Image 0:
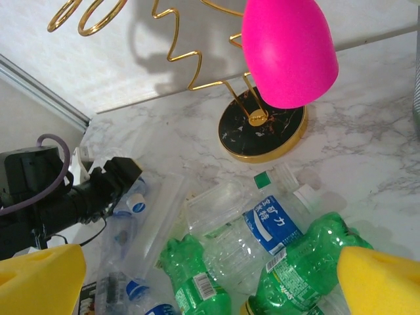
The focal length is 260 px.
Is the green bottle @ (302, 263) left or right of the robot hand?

Right for the green bottle @ (302, 263).

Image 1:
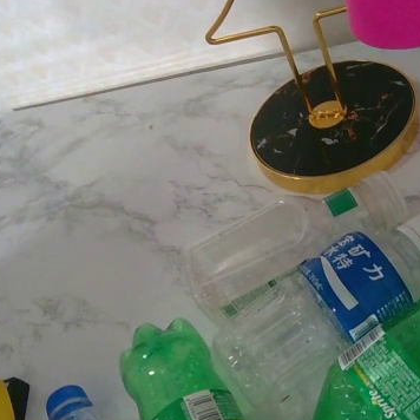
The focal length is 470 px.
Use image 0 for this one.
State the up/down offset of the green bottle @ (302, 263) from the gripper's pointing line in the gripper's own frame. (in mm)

That's 132 mm down, gripper frame.

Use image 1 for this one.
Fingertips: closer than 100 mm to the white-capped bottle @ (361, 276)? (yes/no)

No

